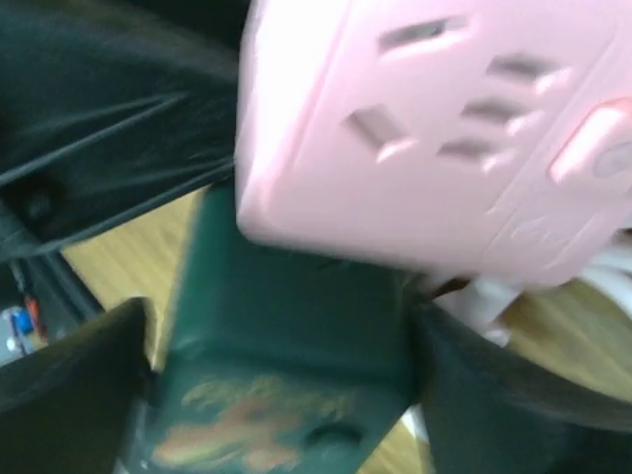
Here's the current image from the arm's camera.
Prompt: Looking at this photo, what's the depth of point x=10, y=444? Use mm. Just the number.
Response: 77

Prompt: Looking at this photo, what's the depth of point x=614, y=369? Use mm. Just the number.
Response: 153

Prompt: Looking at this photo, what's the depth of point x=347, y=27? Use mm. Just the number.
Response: 62

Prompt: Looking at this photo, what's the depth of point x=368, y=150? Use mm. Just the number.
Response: 74

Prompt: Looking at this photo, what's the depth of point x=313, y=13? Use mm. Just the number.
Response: 63

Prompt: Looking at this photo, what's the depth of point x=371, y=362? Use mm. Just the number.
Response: 118

